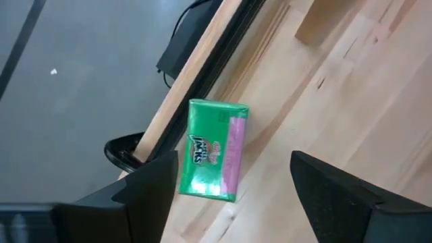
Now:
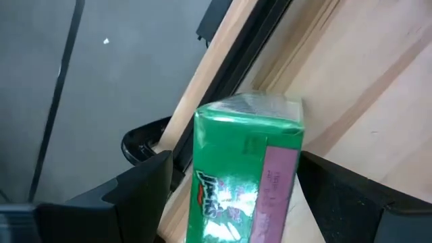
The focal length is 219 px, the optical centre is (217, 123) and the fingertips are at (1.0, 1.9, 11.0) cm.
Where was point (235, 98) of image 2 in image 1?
[207, 99]
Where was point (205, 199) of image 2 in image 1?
[195, 152]
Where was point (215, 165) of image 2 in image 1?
[202, 129]
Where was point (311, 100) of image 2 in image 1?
[252, 110]
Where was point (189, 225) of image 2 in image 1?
[183, 173]
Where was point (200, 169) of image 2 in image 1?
[192, 133]
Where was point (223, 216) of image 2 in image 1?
[205, 161]
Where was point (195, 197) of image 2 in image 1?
[188, 152]
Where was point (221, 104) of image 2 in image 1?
[202, 100]
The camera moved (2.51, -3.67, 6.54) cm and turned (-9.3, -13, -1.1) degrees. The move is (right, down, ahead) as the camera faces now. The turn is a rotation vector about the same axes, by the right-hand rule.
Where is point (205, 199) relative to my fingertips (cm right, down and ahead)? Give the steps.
Match in image 1: (195, 152)
Lens distortion: small
Corrected for the turn = (195, 152) rotated by (9.3, 13, 1.1) degrees = (245, 116)
Shift in y = 116 - 199 = -83 px
Pixels from centre = 116 - 123 = -7 px
Depth = (focal length * move down - pixels from centre * move ahead) / shift = (219 * (-3.67) - (-7) * 6.54) / (-83) = (-803.73 - (-45.78)) / (-83) = -757.95 / (-83) = 9.1 cm
Right of the camera = (x - centre x) * depth / focal length = (205 - 217) * 9.1 / 219 = -0.5 cm
Down from the camera = (y - centre y) * depth / focal length = (199 - 123) * 9.1 / 219 = 3.2 cm
From the fingertips = (right, down, depth) - fingertips = (-0.5, 3.2, 9.1) - (1.0, 1.9, 11.0) = (-1.5, 1.3, -1.9) cm
Between the fingers? yes
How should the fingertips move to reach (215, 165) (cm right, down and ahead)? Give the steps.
Match in image 1: (202, 129)
Lens distortion: small
Corrected for the turn = (202, 129) rotated by (9.3, 13, 1.1) degrees = (252, 93)
Shift in y = 93 - 165 = -72 px
Pixels from centre = 93 - 123 = -30 px
Depth = (focal length * move down - pixels from centre * move ahead) / shift = (219 * (-3.67) - (-30) * 6.54) / (-72) = (-803.73 - (-196.2)) / (-72) = -607.53 / (-72) = 8.4 cm
Right of the camera = (x - centre x) * depth / focal length = (215 - 217) * 8.4 / 219 = -0.1 cm
Down from the camera = (y - centre y) * depth / focal length = (165 - 123) * 8.4 / 219 = 1.6 cm
From the fingertips = (right, down, depth) - fingertips = (-0.1, 1.6, 8.4) - (1.0, 1.9, 11.0) = (-1.1, -0.3, -2.6) cm
Between the fingers? maybe
